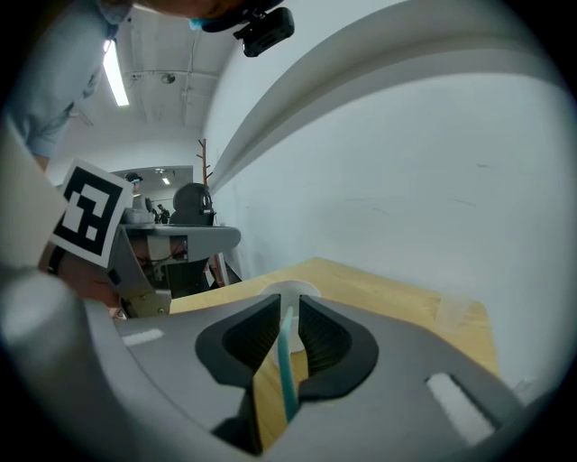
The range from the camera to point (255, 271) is 117.1 cm.
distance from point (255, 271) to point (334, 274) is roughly 90.6 cm
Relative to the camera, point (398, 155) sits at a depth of 28.0 cm.
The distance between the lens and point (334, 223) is 48.2 cm.
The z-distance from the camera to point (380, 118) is 28.3 cm.
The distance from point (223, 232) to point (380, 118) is 48.5 cm.
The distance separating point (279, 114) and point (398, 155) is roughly 60.7 cm.
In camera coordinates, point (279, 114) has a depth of 58.1 cm.
